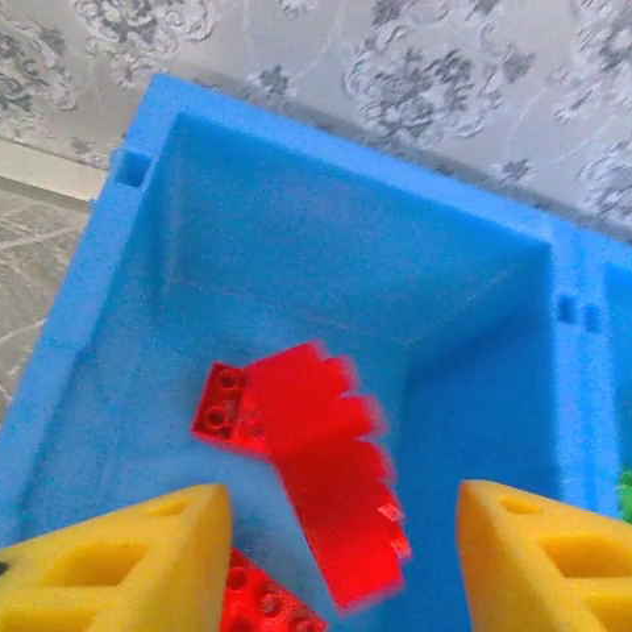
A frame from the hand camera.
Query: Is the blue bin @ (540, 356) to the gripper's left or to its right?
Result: Right
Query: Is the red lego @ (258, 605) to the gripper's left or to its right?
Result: Left
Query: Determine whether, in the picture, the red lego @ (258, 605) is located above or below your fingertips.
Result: Below
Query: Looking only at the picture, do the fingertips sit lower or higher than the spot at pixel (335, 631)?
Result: Higher
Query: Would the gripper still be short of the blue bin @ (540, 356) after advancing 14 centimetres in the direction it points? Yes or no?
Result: No
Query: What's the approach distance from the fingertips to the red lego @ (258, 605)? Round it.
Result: 6 centimetres
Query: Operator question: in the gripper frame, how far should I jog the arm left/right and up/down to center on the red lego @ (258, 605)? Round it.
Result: 3 centimetres left, 11 centimetres down
